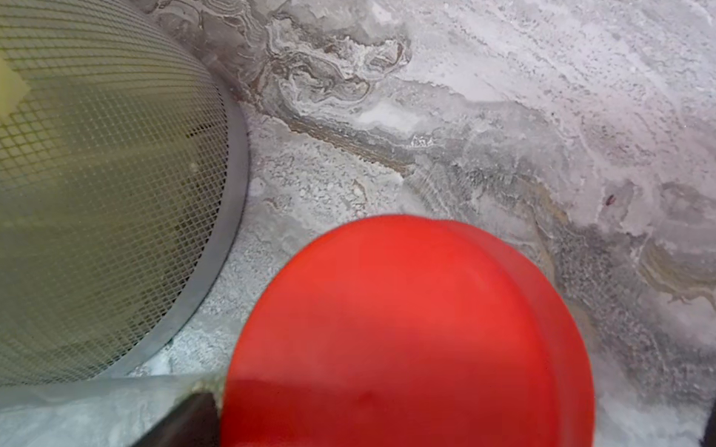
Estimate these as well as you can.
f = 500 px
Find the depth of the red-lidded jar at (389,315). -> 0.096 meters
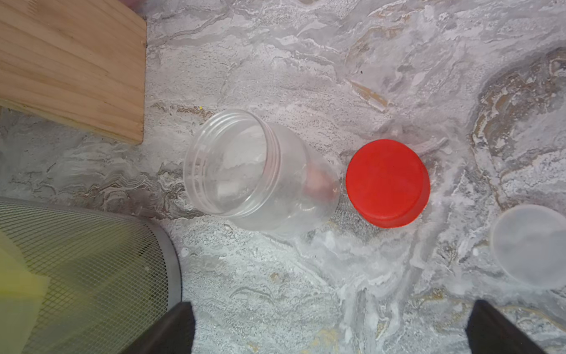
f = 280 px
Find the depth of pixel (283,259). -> 0.288 meters
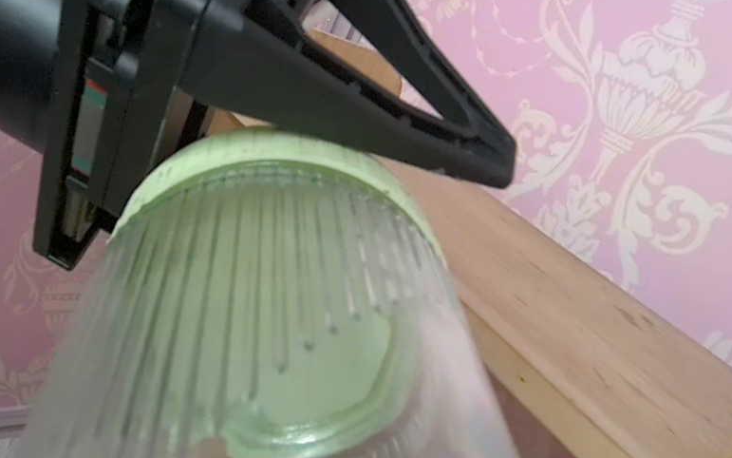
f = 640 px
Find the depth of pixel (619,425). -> 0.265 meters
